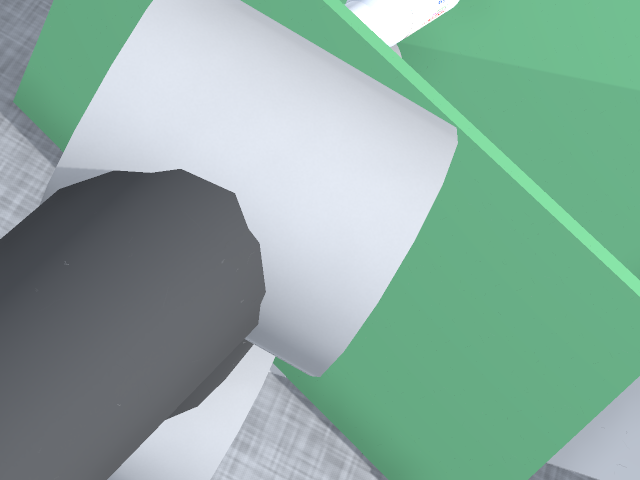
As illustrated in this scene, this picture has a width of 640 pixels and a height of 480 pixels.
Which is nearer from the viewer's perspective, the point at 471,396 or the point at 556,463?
the point at 471,396

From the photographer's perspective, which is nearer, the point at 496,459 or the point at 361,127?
the point at 361,127

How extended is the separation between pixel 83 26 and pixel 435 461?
318 mm

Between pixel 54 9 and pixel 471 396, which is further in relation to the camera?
pixel 54 9

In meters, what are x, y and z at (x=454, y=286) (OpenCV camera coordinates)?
(0.069, 0.024, 0.728)

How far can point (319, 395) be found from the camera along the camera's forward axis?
32.44 inches

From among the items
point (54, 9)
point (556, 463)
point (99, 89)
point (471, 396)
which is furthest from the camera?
point (556, 463)

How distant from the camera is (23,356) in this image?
34.6 cm

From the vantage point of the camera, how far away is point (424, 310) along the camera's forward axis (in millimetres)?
748

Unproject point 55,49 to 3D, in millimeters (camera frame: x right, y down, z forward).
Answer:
(-156, -112, 832)

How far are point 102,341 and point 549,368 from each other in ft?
1.309

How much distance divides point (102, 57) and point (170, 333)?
0.470 metres

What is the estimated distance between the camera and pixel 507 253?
0.699 metres

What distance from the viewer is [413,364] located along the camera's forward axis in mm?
769

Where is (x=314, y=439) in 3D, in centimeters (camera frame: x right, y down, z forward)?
(-0.3, 11.5, 81.6)

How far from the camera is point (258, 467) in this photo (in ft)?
2.583

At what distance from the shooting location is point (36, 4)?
939 millimetres

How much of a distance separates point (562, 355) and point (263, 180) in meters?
0.358

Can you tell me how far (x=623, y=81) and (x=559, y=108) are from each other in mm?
52

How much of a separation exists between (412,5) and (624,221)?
0.213m

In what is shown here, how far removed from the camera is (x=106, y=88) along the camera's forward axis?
14.91 inches

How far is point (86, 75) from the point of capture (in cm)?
82.6

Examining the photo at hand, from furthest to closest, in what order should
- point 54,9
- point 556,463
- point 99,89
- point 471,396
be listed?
point 556,463
point 54,9
point 471,396
point 99,89
